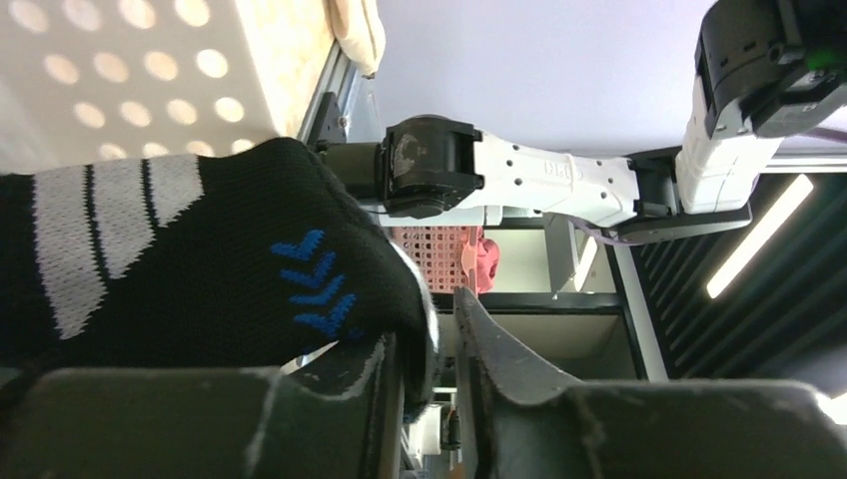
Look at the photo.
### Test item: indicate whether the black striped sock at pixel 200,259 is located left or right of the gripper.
left

